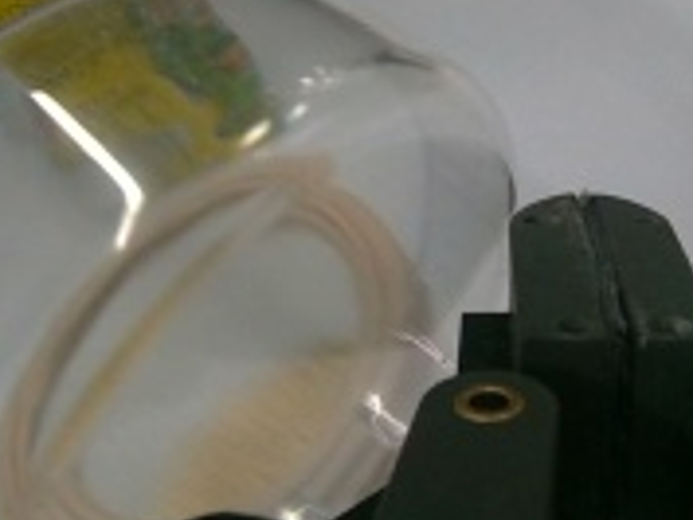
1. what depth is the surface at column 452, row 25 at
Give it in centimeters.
approx. 30.9 cm
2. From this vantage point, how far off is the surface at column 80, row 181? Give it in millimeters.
approx. 281 mm
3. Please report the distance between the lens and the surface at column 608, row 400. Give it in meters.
approx. 0.077 m
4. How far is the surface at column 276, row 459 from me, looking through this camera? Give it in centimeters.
approx. 23.8 cm
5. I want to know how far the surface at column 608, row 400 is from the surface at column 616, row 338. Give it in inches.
approx. 0.2 in
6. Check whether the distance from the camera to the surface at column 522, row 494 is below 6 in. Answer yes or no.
yes
